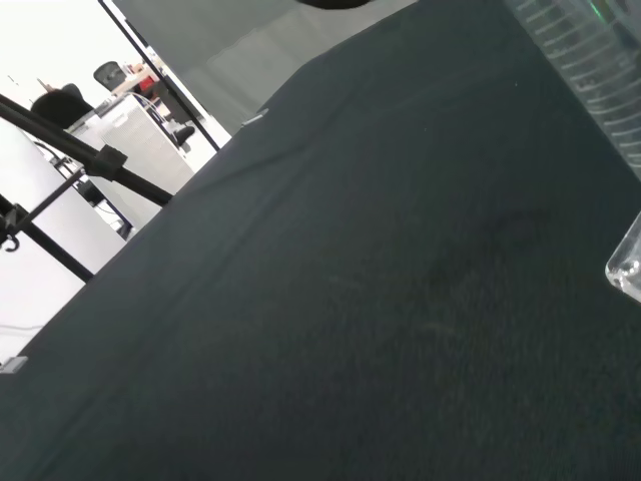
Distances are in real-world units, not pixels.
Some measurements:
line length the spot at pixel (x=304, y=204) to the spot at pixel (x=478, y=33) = 0.227m.
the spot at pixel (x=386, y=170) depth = 0.413m.
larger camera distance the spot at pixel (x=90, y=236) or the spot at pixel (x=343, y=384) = The spot at pixel (x=90, y=236).
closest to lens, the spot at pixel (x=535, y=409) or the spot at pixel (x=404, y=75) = The spot at pixel (x=535, y=409).
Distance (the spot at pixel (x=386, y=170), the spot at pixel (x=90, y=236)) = 2.875m.
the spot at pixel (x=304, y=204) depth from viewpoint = 0.456m.
